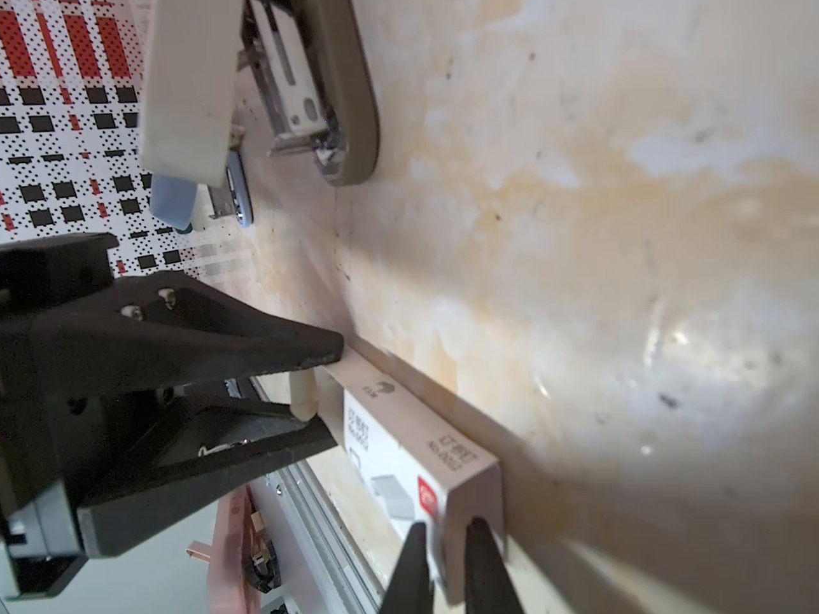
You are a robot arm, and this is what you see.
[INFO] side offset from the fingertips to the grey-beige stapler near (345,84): 2.1 cm left
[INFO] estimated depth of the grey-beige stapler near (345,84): 10.0 cm
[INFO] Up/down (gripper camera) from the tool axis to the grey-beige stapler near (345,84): Up
